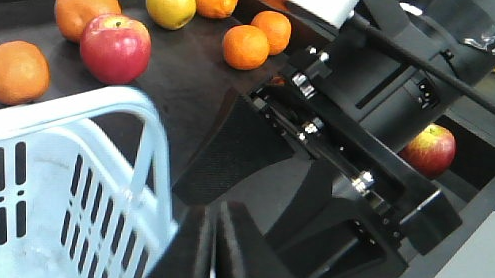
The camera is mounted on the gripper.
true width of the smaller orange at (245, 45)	70mm
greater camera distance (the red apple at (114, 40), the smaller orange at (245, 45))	The smaller orange
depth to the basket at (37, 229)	437mm
